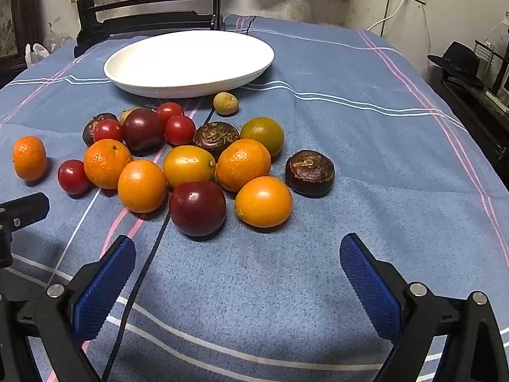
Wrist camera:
> Is it accurate to tell a viewer of this photo that the small red tomatoes seen at 180,130 sits on the right side of the orange citrus seen at 264,202?
No.
> If the robot clears objects from left to right in the image, which does it pick first, the small red tomatoes seen at 180,130 or the orange citrus seen at 264,202?
The small red tomatoes.
> First claim: the dark red plum seen at 197,208 is closer to the camera than the small red tomatoes seen at 180,130. Second claim: the small red tomatoes seen at 180,130 is closer to the camera than the dark red plum seen at 197,208. Which should be accepted, the second claim or the first claim?
The first claim.
